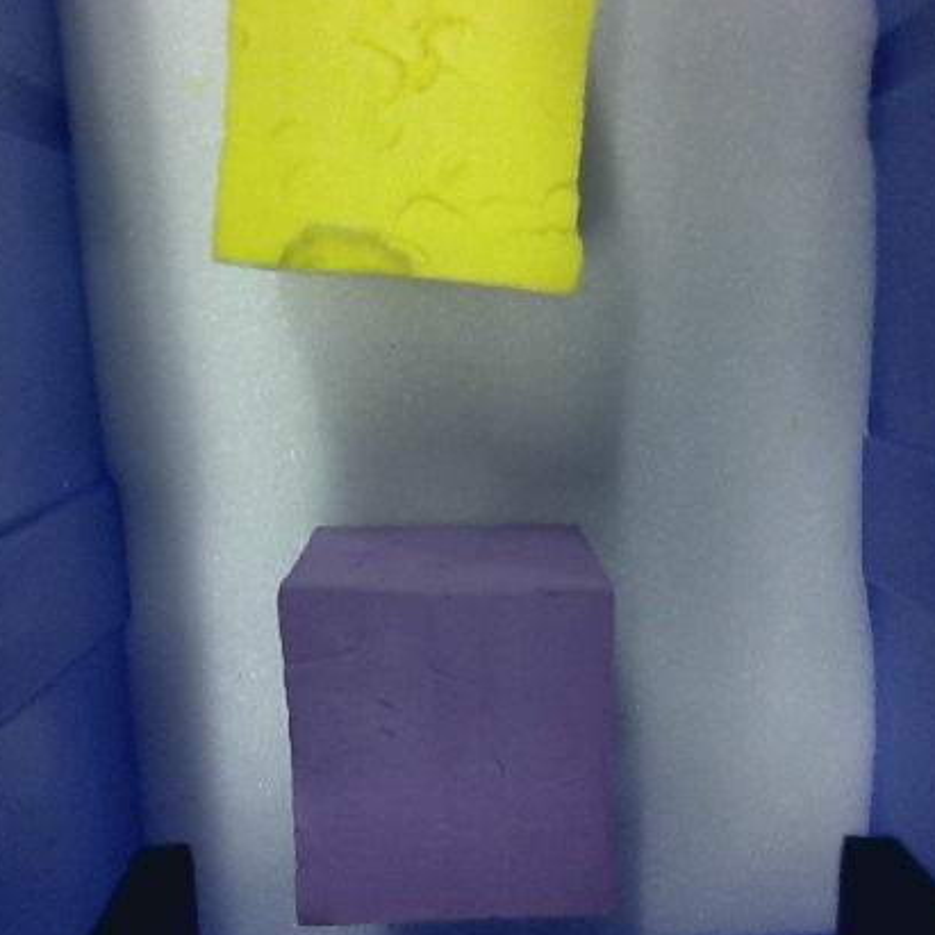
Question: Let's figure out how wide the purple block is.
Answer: 56 mm

